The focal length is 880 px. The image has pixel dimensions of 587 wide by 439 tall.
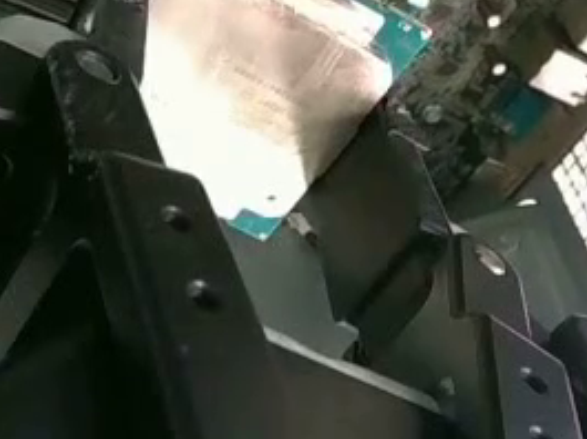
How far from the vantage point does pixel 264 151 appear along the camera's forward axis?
153 millimetres

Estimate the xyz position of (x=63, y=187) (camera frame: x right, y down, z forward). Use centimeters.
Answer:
(-2.5, -0.3, 9.3)

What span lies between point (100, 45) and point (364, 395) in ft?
0.20

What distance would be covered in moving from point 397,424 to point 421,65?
0.28 metres

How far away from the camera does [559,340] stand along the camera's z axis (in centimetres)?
11.8

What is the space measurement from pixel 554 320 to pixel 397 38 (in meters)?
0.18

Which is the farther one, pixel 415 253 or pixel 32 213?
pixel 415 253

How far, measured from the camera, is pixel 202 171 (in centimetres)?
15.5

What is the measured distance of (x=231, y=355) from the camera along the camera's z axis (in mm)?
74

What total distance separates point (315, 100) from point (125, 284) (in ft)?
0.25

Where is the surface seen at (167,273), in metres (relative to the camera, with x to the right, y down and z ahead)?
(-0.011, 0.005, 0.078)

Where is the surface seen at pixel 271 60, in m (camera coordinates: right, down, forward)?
(-0.004, -0.026, 0.142)

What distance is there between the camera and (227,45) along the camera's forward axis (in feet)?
0.46

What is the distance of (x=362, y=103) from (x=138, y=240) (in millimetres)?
76

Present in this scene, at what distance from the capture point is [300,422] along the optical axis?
73mm

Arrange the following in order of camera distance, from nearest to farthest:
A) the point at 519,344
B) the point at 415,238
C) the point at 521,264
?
the point at 519,344 < the point at 415,238 < the point at 521,264

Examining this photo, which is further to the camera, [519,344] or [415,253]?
[415,253]

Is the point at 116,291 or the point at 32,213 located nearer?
the point at 116,291

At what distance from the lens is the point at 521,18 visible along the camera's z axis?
34.0 cm

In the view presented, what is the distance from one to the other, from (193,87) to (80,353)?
0.249 feet

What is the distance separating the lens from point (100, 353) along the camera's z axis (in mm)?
76

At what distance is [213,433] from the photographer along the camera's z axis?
0.217ft

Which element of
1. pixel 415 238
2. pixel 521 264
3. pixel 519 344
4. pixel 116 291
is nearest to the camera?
pixel 116 291
